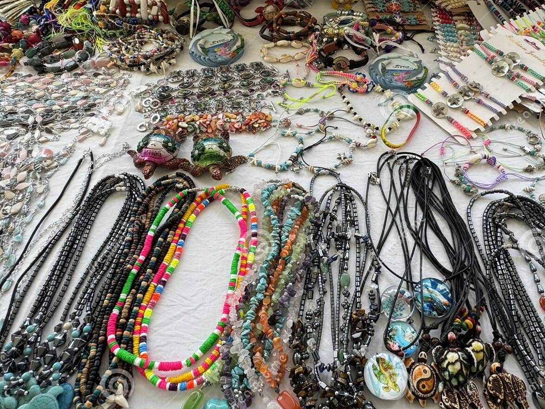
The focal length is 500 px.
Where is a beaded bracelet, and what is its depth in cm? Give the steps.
Position in the image: (142, 58)
Opposite edges: (107, 54), (184, 44)
Span in the image = sqrt((184 - 107)^2 + (54 - 44)^2) = 78 px
Physical span ≈ 9.4 cm
Depth = focal length * physical span / span in the image = 500 * 9.4 / 78 = 60.3 cm
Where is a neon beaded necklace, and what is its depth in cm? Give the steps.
Position in the image: (162, 280)
Opposite edges: (148, 379), (227, 186)
Span in the image = sqrt((227 - 148)^2 + (379 - 186)^2) = 209 px
Physical span ≈ 16.6 cm
Depth = focal length * physical span / span in the image = 500 * 16.6 / 209 = 39.7 cm
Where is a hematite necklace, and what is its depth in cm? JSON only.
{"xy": [63, 346], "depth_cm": 37.1}
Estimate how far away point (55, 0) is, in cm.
67.1
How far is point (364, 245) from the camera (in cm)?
43.4
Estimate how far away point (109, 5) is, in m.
0.63
